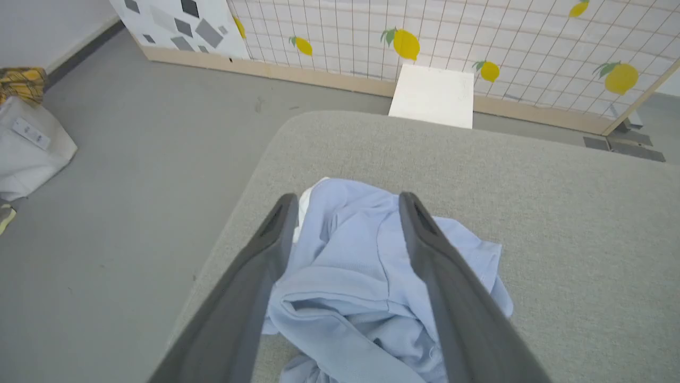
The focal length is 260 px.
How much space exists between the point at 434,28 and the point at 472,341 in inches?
31.64

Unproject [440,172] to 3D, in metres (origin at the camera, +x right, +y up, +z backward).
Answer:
(0.130, 0.013, -0.330)

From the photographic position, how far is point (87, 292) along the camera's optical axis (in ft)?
2.065

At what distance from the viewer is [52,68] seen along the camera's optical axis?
1059 millimetres

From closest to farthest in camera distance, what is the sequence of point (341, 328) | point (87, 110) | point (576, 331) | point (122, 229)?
point (341, 328) → point (576, 331) → point (122, 229) → point (87, 110)

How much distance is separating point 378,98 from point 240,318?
3.040ft

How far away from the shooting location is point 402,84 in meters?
0.750

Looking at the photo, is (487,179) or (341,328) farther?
(487,179)

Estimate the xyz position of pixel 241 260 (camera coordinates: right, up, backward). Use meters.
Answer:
(-0.028, -0.023, -0.075)

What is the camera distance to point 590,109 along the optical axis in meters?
0.731

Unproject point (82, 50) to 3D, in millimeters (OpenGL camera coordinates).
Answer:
(-1186, 608, -1138)

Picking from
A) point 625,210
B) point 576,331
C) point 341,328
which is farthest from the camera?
point 625,210

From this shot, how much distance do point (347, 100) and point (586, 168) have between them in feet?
2.348

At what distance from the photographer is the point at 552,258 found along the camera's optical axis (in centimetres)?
26.1

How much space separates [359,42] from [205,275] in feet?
2.452

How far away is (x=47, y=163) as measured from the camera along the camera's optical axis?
0.777 metres

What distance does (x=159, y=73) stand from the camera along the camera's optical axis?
1.081 m

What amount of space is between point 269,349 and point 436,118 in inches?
24.32

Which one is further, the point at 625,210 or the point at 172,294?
the point at 172,294

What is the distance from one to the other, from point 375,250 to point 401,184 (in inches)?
5.25

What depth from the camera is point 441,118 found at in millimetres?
667

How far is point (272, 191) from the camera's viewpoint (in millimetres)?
346

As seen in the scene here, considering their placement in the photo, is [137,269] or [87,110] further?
[87,110]
